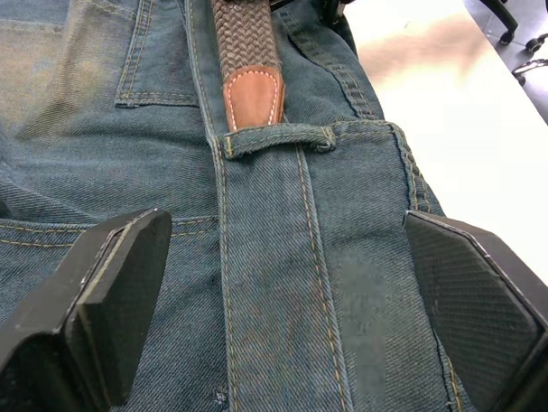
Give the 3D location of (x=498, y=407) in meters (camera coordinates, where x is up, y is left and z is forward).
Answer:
(-0.037, -0.041, 0.065)

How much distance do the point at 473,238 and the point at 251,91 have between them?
0.104 metres

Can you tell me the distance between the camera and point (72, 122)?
6.52 inches

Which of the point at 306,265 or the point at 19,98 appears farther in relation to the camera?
the point at 19,98

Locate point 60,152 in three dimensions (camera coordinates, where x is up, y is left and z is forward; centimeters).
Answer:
(2.4, 9.6, 15.7)

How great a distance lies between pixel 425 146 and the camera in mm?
185

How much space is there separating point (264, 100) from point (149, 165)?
5.5cm

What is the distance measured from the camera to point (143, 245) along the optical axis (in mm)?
77

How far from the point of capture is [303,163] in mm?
133

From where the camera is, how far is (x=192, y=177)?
0.482ft

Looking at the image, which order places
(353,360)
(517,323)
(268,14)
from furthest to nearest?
(268,14) → (353,360) → (517,323)

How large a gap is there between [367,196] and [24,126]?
157mm

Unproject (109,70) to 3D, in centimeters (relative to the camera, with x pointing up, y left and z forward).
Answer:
(7.3, 8.8, 18.8)

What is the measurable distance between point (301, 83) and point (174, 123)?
6.3 centimetres

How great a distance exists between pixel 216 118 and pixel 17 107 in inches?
4.07

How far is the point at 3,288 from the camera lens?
0.123 m

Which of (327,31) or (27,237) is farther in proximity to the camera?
(327,31)

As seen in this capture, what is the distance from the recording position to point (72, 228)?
0.130 meters

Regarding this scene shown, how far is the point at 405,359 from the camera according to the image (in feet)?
0.347

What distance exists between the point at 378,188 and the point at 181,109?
0.100m

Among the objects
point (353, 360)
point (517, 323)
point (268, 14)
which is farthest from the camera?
point (268, 14)

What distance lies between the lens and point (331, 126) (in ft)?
0.483
